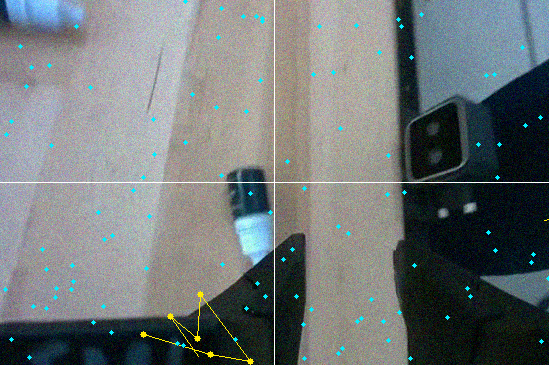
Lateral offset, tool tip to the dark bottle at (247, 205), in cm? 4.6 cm left
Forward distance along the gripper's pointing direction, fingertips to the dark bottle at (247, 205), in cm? Approx. 5.1 cm
